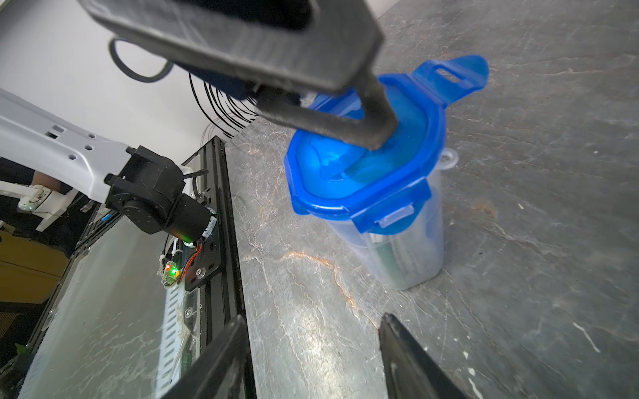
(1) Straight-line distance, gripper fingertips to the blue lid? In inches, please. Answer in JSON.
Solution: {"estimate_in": 2.5}
